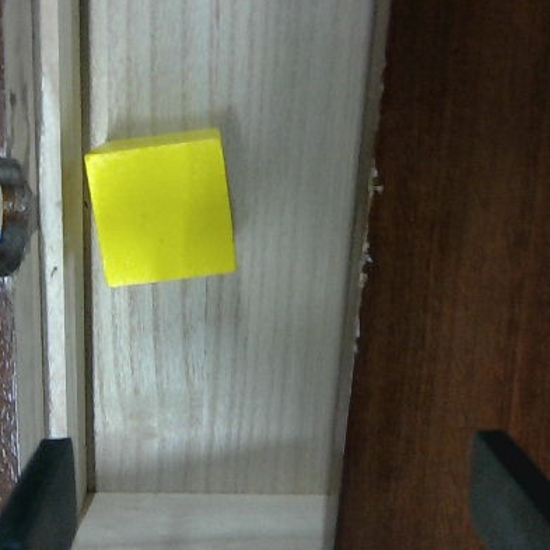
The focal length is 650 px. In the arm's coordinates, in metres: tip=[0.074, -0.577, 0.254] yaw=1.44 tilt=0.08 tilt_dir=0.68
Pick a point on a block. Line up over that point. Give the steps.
Block: at (160, 193)
Where the gripper would land: (230, 294)
Gap right in the image: about -0.028 m
Gap up in the image: about 0.054 m
Image right, in the arm's axes = (cos(yaw), sin(yaw)) = (cos(1.44), sin(1.44)) = (0.130, 0.991)
Image up, in the arm's axes = (-sin(yaw), cos(yaw)) = (-0.991, 0.130)
Move = gap right * image right + gap up * image up = -0.028 * (0.130, 0.991) + 0.054 * (-0.991, 0.130) = (-0.057, -0.021) m
New position = tip + move = (0.074, -0.577) + (-0.057, -0.021) = (0.017, -0.598) m
Distance to move = sqrt((-0.057)^2 + (-0.021)^2) = 0.061 m
Already lined up (within 0.02 m)? 0.061 >= 0.02, so no
